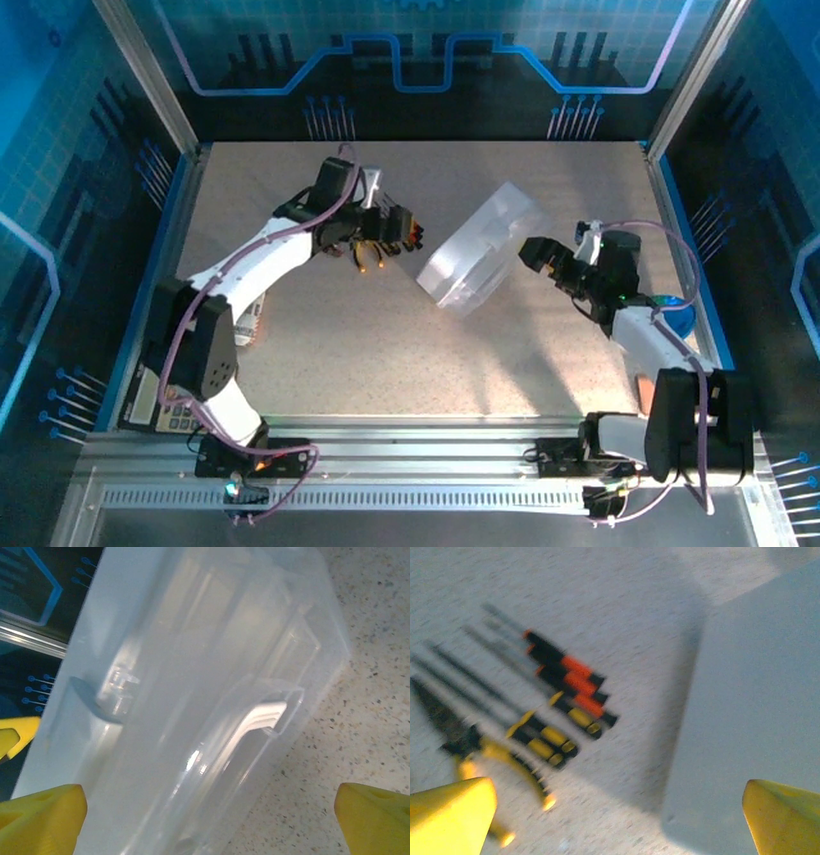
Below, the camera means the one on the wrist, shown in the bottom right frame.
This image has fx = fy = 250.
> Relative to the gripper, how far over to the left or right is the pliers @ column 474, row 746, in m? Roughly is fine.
left by 0.12
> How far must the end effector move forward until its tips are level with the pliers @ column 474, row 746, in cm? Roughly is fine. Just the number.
10
